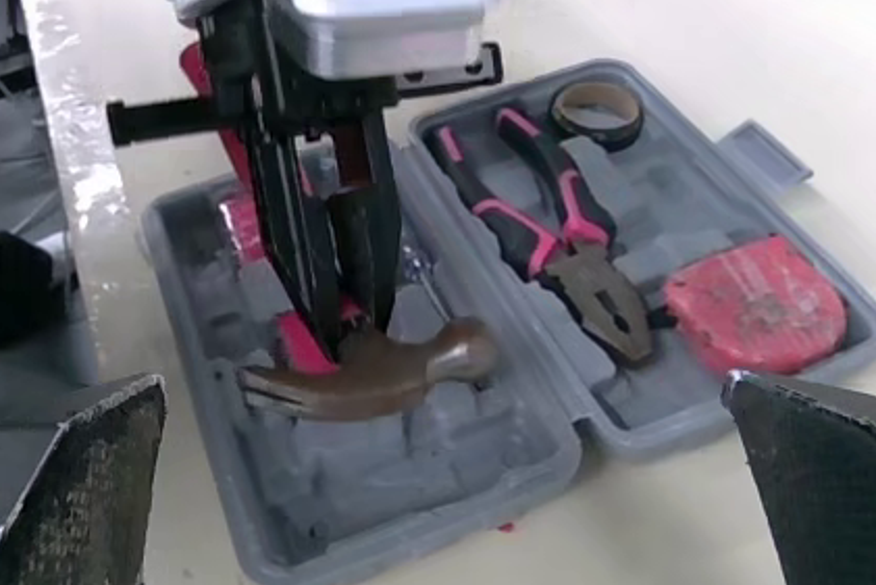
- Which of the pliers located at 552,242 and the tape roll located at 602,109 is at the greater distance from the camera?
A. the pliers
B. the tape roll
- B.
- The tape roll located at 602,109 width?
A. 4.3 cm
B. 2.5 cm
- A.
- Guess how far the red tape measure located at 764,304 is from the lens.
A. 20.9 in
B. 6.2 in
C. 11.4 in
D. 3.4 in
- C.
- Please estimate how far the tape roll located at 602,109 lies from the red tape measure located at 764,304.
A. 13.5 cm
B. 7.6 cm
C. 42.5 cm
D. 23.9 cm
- A.
